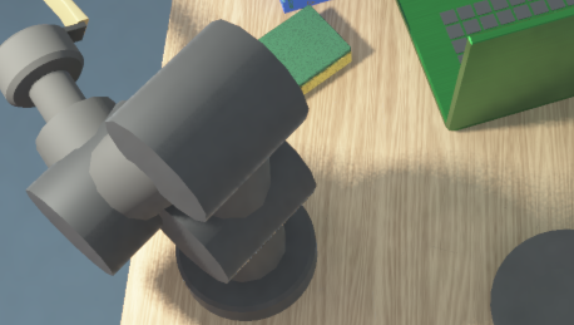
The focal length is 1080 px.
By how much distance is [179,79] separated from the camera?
0.768m

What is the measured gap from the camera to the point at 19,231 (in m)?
1.848

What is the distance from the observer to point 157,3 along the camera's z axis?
2035 mm

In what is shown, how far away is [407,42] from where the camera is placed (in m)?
1.157

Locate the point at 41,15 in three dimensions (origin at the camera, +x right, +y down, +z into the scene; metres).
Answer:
(-0.463, -0.277, 2.045)

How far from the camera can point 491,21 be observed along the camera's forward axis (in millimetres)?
1144

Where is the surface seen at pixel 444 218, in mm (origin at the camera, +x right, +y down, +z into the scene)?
(155, 56, 1063)

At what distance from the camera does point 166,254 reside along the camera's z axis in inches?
42.21

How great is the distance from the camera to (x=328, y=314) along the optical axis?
103.0 cm

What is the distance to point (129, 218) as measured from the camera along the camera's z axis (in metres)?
0.890

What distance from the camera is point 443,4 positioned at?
1.160 m

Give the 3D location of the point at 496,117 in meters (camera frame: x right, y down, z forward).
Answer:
(0.215, -0.046, 1.100)
